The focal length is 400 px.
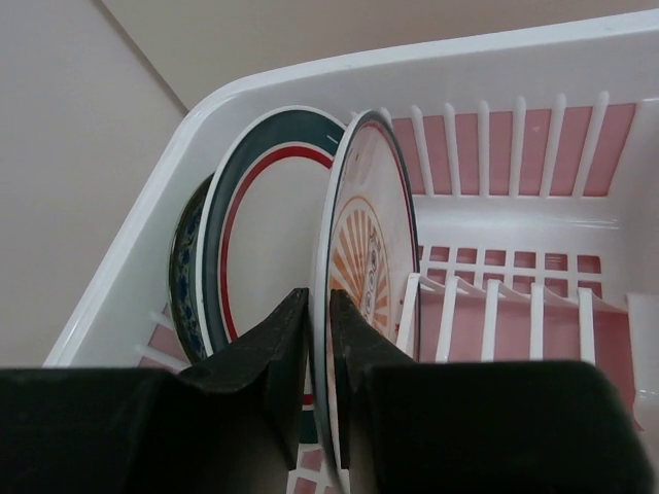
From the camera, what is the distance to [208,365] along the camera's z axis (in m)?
0.079

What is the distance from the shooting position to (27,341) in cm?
32.6

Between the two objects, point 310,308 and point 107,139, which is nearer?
point 310,308

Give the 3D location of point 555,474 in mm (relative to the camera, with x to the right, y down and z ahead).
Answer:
(16, 16, 28)

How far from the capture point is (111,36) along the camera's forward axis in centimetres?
37.0

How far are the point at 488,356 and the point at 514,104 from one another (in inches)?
5.91

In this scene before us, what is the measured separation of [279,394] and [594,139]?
239mm

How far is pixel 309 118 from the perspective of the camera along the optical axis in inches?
8.35

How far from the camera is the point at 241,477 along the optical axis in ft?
0.204

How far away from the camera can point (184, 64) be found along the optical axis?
0.390 m

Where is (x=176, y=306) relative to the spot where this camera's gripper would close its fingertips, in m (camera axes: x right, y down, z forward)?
(-0.067, 0.009, 0.038)

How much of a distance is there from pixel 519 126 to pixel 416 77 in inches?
2.69

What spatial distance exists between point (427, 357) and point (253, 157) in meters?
0.175

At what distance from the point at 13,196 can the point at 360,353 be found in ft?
1.132

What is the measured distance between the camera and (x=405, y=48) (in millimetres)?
230

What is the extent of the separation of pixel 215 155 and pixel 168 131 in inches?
8.29

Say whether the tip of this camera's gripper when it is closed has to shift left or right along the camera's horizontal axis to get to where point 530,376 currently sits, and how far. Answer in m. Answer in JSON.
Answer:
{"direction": "right", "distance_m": 0.022}

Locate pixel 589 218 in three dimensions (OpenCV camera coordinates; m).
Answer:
(0.179, -0.024, 0.277)

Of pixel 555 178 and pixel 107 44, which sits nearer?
pixel 555 178

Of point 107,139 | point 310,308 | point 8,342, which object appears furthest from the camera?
point 107,139

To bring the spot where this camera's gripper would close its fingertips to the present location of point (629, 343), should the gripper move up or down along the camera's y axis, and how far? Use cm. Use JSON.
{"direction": "down", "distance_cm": 3.0}

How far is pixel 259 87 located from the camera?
258 mm

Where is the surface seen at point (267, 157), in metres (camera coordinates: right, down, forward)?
(-0.031, -0.045, 0.189)

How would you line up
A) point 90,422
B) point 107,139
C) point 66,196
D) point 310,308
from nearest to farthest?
point 90,422 < point 310,308 < point 66,196 < point 107,139

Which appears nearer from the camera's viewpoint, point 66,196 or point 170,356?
point 170,356

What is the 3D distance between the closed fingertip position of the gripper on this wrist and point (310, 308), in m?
0.023

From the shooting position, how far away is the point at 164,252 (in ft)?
0.781
